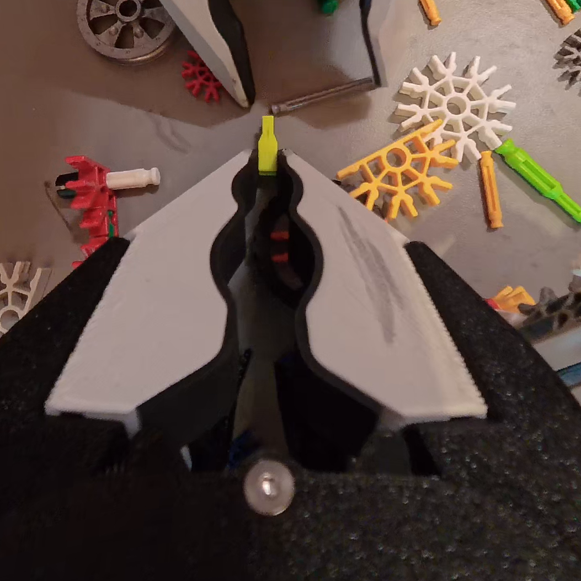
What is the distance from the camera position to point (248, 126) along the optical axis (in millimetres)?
149

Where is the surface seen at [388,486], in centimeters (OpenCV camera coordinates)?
(1.1, 2.1, 5.8)

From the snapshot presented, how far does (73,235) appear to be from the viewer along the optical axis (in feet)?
0.500

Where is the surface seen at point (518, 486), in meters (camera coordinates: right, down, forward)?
(0.028, 0.023, 0.063)

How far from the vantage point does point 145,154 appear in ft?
0.493

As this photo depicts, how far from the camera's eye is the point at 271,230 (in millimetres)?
148

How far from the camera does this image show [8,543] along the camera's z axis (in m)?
0.052

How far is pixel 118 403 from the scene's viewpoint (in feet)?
0.221

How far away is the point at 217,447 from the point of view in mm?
155

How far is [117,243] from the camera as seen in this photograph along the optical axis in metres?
0.093

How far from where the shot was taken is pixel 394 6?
0.107m
